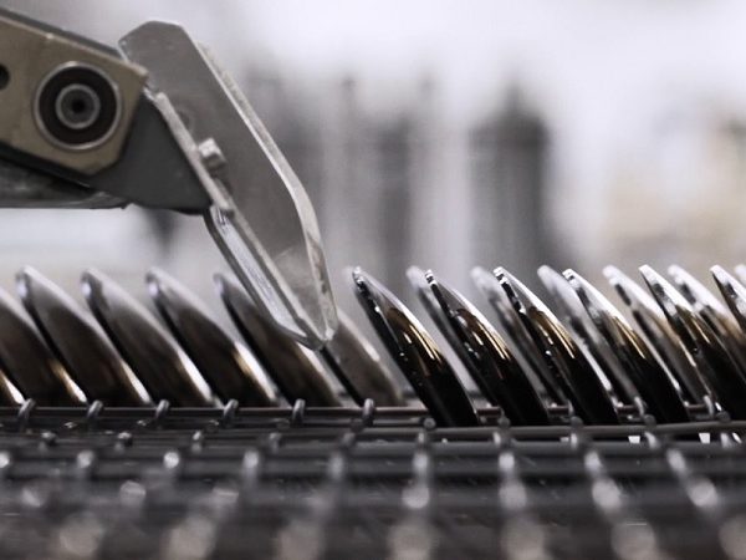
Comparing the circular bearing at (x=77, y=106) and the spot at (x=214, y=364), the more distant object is the spot at (x=214, y=364).
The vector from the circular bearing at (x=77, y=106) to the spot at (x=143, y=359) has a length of 0.098 metres.
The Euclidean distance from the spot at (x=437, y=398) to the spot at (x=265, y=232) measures 0.063 metres.
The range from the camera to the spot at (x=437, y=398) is 0.507 metres.
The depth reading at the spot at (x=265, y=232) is 0.499 metres.
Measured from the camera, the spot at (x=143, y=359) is 0.553 metres away.
